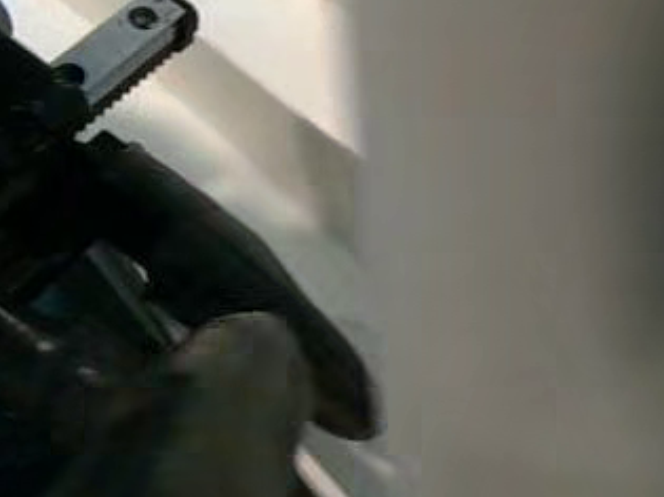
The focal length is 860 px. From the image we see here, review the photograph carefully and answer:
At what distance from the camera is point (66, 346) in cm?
12.2

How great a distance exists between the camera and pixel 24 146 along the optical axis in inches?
4.62

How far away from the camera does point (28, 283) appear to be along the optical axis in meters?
0.139

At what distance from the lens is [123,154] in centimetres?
14.4

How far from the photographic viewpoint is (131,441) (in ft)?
0.231

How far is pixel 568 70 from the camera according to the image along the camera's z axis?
0.038 meters

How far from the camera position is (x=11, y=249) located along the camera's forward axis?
0.442 ft

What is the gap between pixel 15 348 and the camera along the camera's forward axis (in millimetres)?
120

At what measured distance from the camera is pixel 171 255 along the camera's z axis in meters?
0.142
